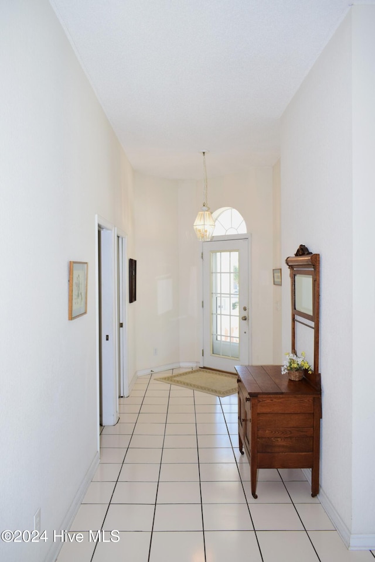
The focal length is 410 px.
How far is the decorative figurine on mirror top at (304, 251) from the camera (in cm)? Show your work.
Endpoints: (294, 253), (312, 253)
Actual size ≈ 12.8 cm
Apparent size = 312 − 294 = 18 px
Distance = focal length × actual size / apparent size = 410 × 12.8 / 18 = 291.6 cm
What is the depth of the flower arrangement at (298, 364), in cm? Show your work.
Endpoints: (281, 369), (312, 369)
Actual size ≈ 22.5 cm
Apparent size = 312 − 281 = 31 px
Distance = focal length × actual size / apparent size = 410 × 22.5 / 31 = 297.6 cm
